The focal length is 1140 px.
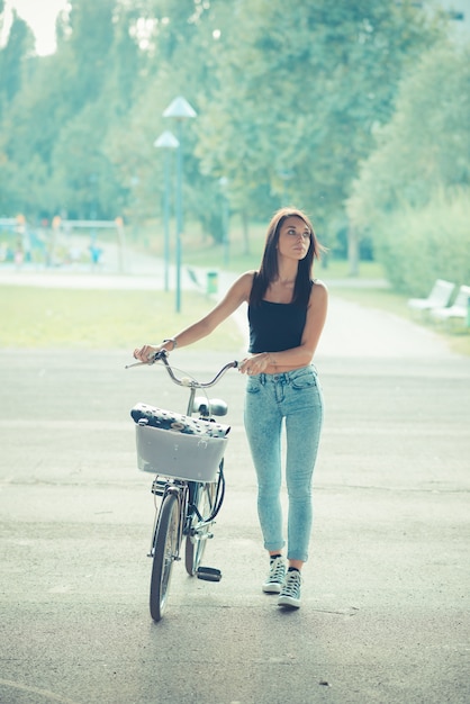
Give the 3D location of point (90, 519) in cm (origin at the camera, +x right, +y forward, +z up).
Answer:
(-92, 724, -106)

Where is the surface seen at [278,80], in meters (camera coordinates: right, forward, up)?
(1.66, 43.78, 10.40)

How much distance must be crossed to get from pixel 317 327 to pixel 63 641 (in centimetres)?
188

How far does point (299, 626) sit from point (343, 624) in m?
0.21

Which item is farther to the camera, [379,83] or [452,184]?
[379,83]

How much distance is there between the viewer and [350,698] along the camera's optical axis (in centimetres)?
445

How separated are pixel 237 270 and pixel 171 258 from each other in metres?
15.8

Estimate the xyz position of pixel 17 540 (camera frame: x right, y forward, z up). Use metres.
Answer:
(-1.28, 6.73, -1.11)

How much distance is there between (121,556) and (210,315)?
155 cm

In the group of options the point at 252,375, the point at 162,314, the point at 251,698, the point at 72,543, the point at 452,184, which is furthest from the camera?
the point at 452,184

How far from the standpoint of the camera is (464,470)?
9.04 m

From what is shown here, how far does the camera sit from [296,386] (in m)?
5.54

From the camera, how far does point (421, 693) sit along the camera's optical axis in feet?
14.9

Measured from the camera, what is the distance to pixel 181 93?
206ft

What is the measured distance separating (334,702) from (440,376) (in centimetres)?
1101

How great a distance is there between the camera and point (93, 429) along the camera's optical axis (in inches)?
419

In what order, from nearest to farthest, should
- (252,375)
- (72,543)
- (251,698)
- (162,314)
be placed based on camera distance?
(251,698) < (252,375) < (72,543) < (162,314)

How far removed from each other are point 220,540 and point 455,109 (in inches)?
1114

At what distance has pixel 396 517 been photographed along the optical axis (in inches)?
293

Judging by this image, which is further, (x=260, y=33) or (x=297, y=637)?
(x=260, y=33)

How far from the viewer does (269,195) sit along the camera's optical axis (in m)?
52.9

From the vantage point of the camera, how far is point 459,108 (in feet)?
109

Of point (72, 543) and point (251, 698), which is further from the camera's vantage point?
point (72, 543)
